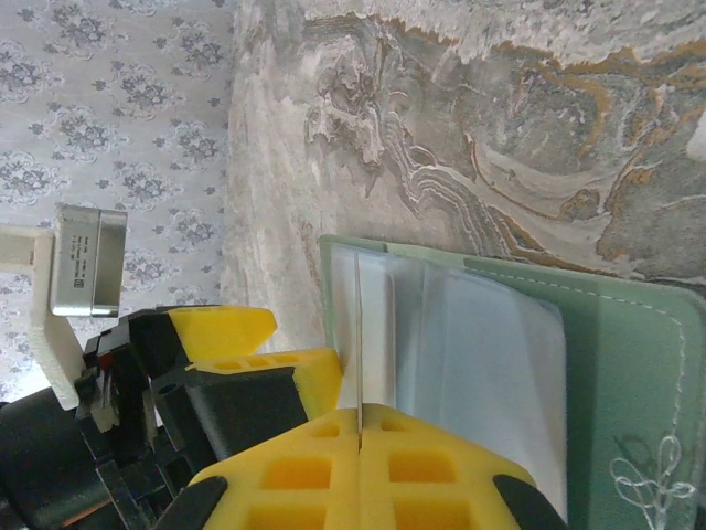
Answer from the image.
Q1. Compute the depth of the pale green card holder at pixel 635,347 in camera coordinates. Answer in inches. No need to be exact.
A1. I'd estimate 3 in.

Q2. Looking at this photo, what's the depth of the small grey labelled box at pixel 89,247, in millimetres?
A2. Around 166 mm.

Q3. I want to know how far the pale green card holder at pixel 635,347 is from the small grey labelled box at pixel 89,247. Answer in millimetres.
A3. About 179 mm, straight-line.

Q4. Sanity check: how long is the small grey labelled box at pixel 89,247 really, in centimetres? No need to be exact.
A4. I'd guess 4 cm.

